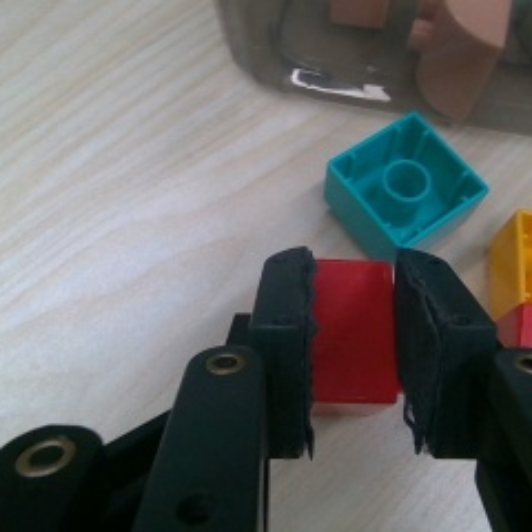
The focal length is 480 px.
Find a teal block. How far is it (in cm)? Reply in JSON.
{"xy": [404, 191], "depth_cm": 13.9}
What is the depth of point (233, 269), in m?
0.143
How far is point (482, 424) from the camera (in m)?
0.076
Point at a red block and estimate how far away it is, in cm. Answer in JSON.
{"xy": [355, 386], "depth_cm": 9.4}
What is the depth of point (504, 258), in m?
0.131
